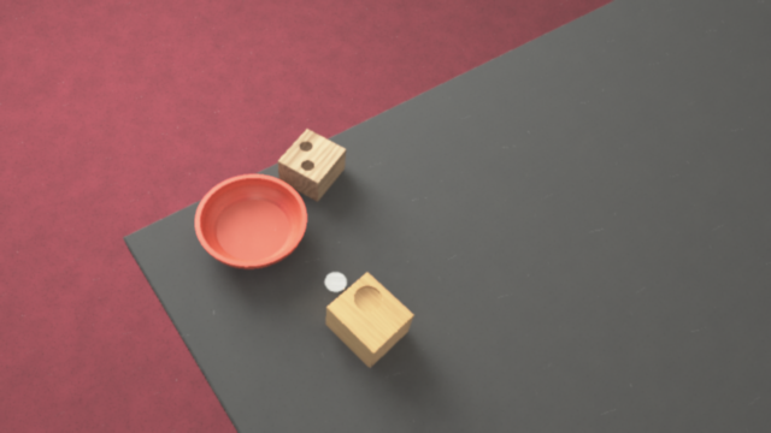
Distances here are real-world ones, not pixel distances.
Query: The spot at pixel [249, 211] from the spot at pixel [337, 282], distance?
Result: 5 inches
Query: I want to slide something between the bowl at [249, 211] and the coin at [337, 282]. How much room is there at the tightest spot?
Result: 2 inches
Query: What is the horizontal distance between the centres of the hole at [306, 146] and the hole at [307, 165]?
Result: 1 inch
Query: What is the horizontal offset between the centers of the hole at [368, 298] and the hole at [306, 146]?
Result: 8 inches
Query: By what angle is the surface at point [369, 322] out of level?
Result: 0 deg
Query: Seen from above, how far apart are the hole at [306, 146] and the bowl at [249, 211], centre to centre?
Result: 5 inches
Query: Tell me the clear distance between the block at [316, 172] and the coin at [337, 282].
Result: 4 inches
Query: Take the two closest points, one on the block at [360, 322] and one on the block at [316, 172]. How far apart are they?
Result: 5 inches
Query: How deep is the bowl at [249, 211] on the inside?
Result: 1 inch
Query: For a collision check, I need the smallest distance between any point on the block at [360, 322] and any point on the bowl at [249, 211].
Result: 3 inches
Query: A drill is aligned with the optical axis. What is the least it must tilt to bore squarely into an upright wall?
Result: 56 deg
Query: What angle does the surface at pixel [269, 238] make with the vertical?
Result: 90 deg
